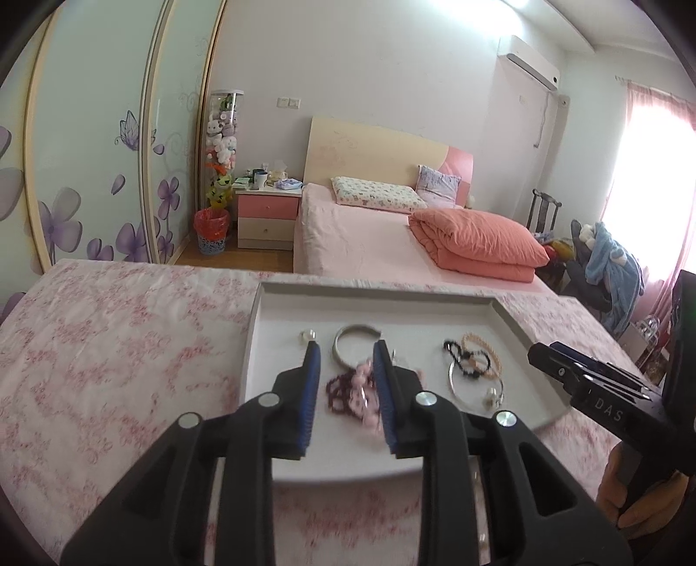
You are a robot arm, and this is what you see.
How far does the spot at pixel [268, 85] lie from the point of view of this shot in feet? -> 5.0 feet
What's the depth to the spot at pixel [312, 183] in feet? -> 6.4 feet
Check whether the camera can see a white tray. -> yes
